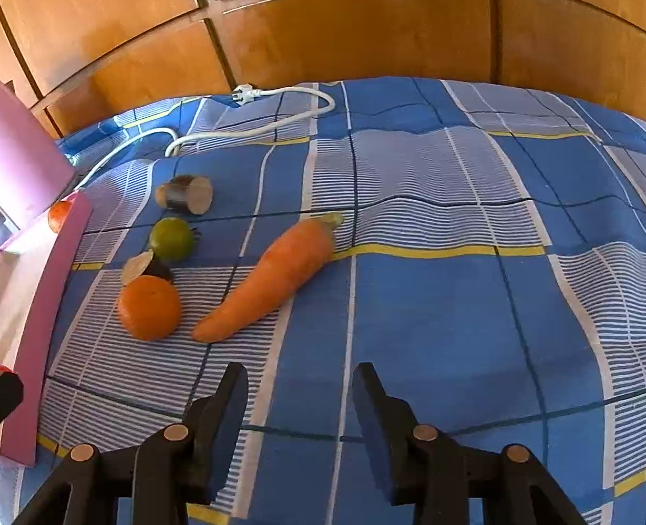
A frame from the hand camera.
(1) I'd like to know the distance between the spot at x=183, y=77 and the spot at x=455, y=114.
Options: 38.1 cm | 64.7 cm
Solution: 38.1 cm
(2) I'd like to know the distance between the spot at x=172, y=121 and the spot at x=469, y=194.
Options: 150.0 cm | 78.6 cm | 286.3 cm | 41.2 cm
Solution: 41.2 cm
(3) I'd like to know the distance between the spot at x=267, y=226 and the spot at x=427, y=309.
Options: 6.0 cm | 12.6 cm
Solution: 12.6 cm
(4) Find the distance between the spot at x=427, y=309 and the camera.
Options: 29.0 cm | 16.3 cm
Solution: 16.3 cm
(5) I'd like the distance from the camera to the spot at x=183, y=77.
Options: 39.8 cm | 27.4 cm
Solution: 39.8 cm
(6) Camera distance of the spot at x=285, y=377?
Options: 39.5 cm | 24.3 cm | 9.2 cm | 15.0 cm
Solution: 15.0 cm
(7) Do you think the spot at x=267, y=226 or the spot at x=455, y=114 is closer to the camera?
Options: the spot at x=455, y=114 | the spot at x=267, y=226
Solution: the spot at x=267, y=226
